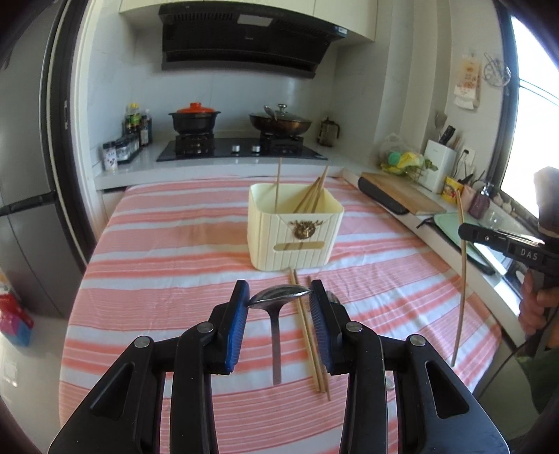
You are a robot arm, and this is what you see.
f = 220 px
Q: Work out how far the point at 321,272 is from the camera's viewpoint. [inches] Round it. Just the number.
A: 16
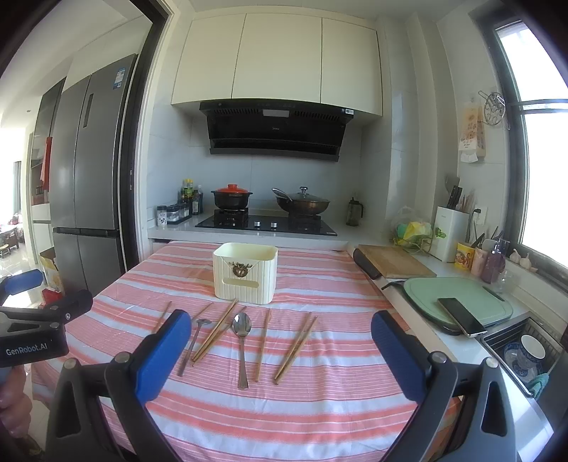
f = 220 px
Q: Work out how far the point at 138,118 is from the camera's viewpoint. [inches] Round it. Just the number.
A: 30
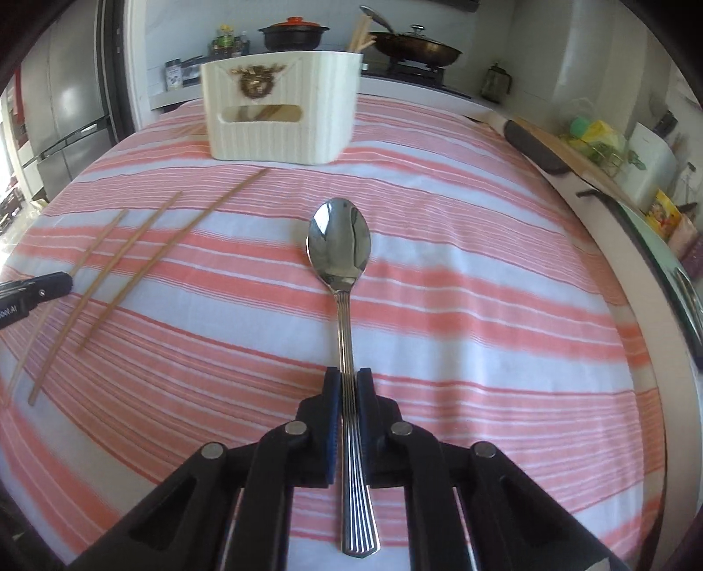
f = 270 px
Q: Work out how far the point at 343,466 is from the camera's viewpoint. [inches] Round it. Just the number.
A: 4
